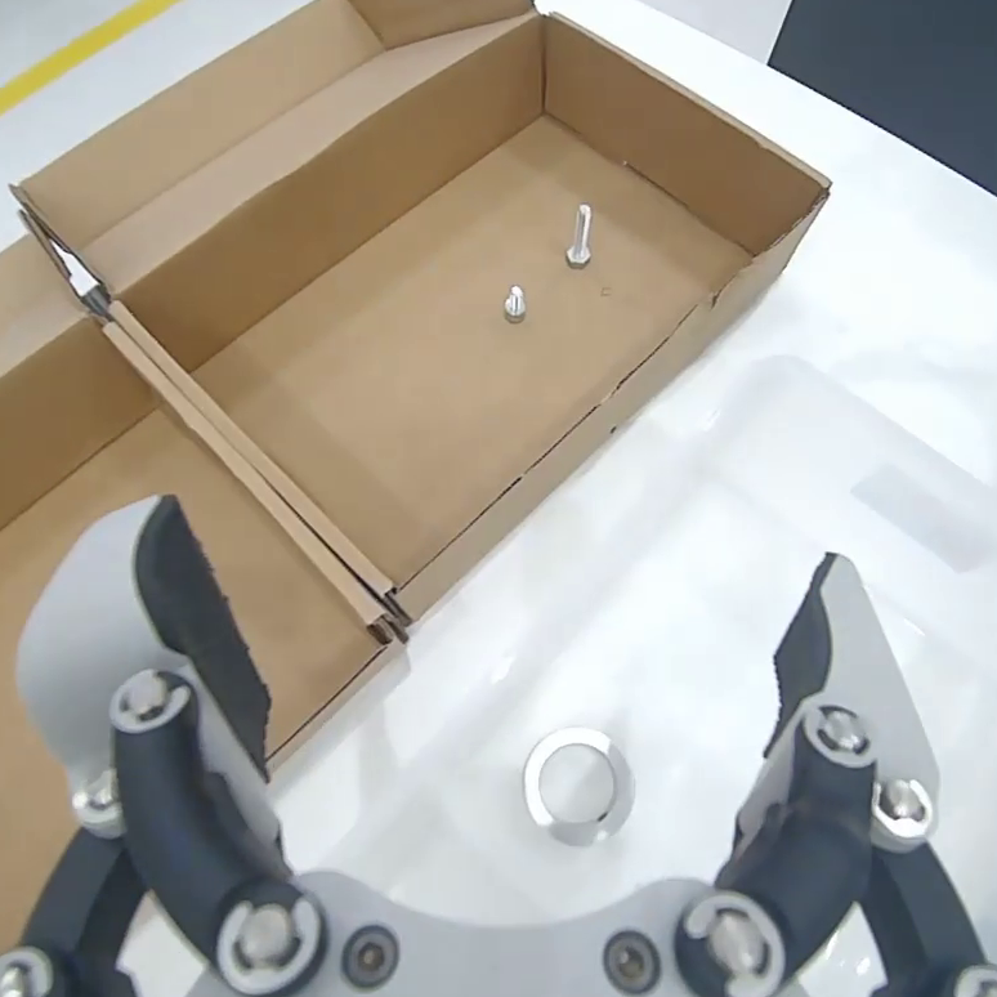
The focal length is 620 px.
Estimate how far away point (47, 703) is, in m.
0.08
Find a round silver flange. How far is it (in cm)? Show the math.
Position in the image: (575, 782)
Edges: (579, 728), (579, 845)
Size in pixels = 845 − 728 = 117 px
True size ≈ 5.2 cm
Depth = focal length × true size ÷ size in pixels = 620 × 5.2 ÷ 117 = 27.6 cm
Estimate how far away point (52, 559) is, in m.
0.32
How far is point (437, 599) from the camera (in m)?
0.31
